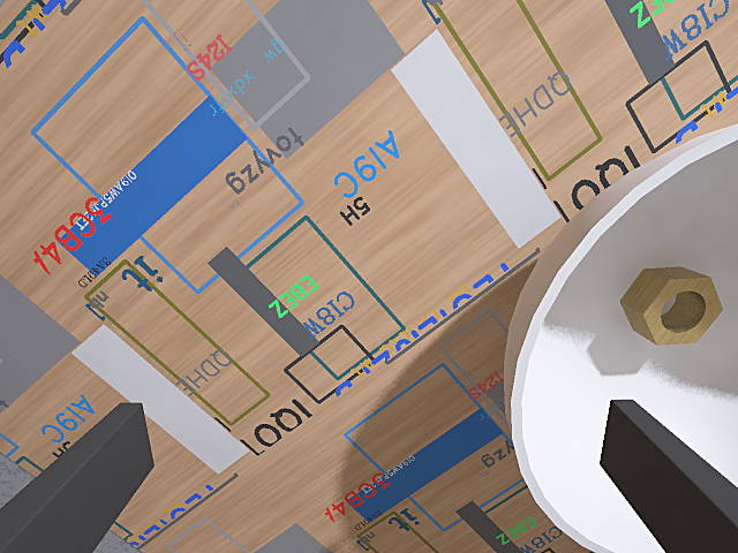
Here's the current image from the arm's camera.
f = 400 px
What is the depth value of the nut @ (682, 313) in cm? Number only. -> 15.4
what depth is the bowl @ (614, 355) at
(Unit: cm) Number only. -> 16.5
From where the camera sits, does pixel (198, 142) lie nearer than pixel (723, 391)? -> yes
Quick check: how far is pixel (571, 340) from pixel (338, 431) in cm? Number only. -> 10.4
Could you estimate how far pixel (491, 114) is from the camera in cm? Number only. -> 13.9
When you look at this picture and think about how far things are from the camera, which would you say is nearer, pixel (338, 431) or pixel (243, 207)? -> pixel (243, 207)
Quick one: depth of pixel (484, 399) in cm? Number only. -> 17.3
